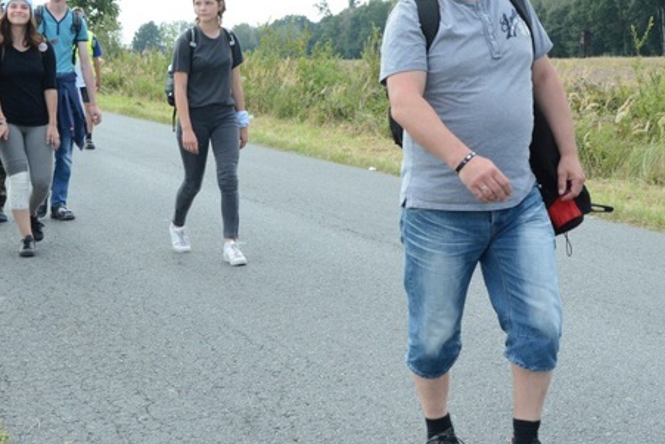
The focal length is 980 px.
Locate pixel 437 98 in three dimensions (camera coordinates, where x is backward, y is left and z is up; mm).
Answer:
(-3233, -348, 411)

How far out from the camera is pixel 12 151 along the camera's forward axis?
7.39m

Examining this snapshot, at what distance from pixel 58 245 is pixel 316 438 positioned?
14.3ft

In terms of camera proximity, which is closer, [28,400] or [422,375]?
[422,375]

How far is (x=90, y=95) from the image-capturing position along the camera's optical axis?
9172mm

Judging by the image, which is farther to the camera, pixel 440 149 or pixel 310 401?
pixel 310 401

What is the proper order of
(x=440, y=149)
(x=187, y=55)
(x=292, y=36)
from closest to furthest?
(x=440, y=149), (x=187, y=55), (x=292, y=36)

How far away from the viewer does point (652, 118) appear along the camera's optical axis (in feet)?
41.3

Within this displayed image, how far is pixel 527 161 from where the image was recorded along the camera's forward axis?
3328mm

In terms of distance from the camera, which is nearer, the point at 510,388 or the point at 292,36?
the point at 510,388

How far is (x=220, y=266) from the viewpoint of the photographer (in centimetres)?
697

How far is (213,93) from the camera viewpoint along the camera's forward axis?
6854 mm

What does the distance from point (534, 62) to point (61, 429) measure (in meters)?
2.34

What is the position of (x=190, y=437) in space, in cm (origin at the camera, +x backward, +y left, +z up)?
(-392, 56, -85)

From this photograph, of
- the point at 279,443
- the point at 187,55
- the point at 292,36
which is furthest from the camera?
the point at 292,36

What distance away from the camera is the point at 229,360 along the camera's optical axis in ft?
16.0

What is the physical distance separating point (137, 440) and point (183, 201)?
3591 millimetres

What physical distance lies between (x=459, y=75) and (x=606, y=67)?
49.3 feet

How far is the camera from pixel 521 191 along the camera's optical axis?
3.31 metres

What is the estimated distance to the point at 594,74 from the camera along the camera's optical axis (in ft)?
51.7

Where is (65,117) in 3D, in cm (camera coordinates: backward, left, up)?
(-875, 238, 94)

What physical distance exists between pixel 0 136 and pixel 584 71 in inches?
448

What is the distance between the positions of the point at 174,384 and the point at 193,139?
263 centimetres
